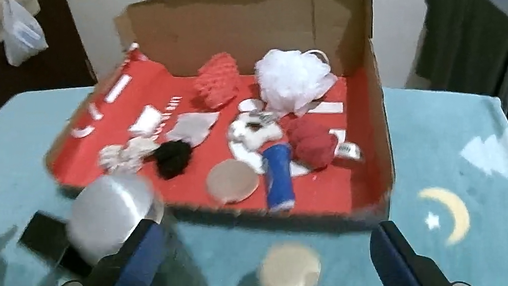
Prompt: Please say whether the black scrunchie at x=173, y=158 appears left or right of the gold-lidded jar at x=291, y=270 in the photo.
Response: left

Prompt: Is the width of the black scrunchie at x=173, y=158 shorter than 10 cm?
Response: yes

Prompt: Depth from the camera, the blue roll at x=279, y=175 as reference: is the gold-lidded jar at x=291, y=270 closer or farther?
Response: closer

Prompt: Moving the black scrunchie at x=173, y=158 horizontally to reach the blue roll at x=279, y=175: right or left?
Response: right

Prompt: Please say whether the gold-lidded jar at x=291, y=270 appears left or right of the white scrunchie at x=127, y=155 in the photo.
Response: right

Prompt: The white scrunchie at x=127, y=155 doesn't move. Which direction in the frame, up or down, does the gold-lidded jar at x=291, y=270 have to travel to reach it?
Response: up

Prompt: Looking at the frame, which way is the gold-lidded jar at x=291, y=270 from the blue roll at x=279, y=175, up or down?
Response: down

